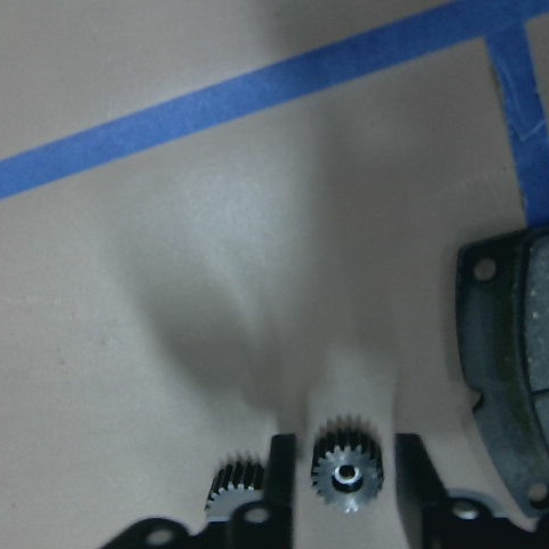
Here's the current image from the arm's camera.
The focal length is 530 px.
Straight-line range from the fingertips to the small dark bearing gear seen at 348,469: 0.004 meters.
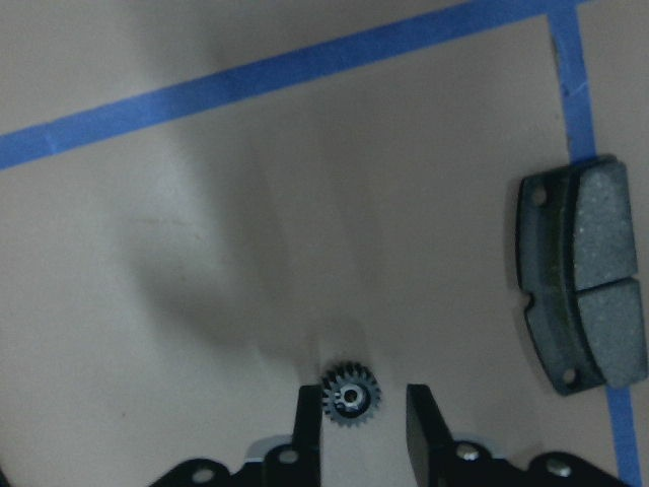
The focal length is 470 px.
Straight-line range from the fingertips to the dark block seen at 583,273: 0.092 meters.
